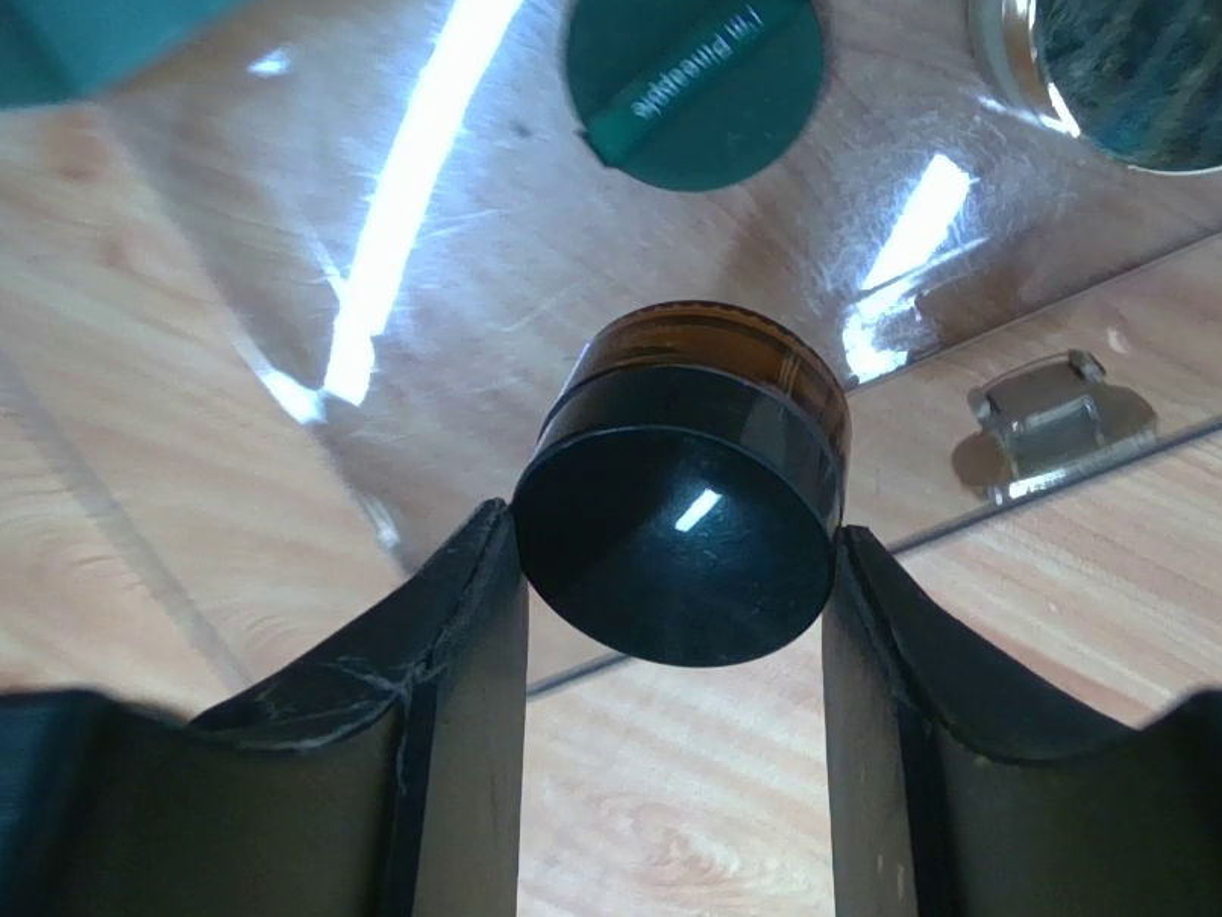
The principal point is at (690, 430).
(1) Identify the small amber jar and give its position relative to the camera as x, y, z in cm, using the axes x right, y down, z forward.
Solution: [0.1, -0.7, 13.0]
